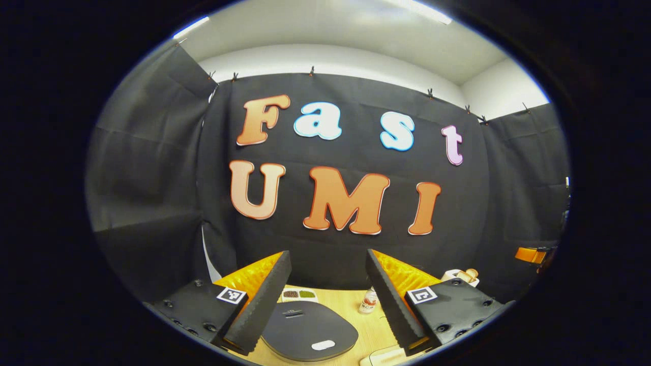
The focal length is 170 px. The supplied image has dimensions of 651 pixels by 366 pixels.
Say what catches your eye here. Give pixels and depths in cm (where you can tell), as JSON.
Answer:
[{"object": "small bottle", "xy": [368, 301], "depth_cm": 42.8}, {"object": "small pale button", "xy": [324, 345]}, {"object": "rice cooker", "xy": [309, 330]}, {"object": "little dish", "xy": [299, 294], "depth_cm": 57.7}]

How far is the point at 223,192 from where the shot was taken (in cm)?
74.2

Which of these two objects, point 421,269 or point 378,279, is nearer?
point 378,279

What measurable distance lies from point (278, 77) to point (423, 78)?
41.79 inches

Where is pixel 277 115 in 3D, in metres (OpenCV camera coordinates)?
(-0.233, -0.389, 0.708)

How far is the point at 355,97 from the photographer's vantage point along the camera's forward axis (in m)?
0.72

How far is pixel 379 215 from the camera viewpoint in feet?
2.26

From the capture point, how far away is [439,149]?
0.70 metres

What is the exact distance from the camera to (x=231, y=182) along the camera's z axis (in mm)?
727

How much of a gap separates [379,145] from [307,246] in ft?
2.06

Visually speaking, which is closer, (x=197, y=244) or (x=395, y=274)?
(x=395, y=274)

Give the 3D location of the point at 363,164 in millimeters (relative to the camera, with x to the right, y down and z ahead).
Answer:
(167, -99, 696)

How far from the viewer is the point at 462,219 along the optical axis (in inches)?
26.81

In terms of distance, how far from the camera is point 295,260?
694mm

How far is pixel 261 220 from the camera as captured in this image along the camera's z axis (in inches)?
27.81

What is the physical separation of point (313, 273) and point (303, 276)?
2.19 inches

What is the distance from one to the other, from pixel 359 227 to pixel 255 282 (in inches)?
25.53
